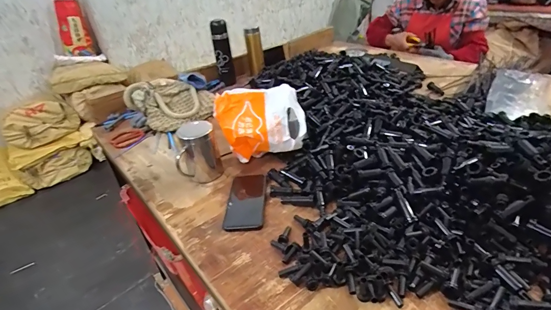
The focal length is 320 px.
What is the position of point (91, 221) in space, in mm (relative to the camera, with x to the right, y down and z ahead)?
(-972, 348, 1682)

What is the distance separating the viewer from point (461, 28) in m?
1.36

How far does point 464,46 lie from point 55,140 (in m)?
2.25

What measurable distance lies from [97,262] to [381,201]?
1400 mm

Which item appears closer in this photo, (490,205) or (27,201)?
(490,205)

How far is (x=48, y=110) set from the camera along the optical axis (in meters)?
1.84

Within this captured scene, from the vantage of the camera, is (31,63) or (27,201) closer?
(27,201)

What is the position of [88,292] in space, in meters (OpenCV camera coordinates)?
(-0.793, 0.584, 1.350)

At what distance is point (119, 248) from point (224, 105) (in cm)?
115.4

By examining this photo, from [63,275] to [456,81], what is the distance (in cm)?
172.9

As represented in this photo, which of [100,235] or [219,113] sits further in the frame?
[100,235]

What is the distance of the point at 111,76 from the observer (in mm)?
2081

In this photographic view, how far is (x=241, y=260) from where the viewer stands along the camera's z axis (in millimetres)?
527

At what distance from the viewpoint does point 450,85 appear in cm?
97.6

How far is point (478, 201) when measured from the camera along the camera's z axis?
1.721 ft

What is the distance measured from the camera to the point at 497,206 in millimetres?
493

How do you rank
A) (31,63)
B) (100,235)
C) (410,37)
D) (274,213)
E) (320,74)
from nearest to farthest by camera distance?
(274,213) → (320,74) → (410,37) → (100,235) → (31,63)

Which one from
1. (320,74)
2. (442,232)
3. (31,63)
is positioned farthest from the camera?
(31,63)

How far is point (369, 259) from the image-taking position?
0.48 metres

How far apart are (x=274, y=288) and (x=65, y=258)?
56.02 inches

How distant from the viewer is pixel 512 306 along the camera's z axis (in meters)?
0.40

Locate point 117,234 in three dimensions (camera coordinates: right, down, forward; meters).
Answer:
(-0.758, 0.383, 1.531)

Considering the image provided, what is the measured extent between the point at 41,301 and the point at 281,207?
1.30m
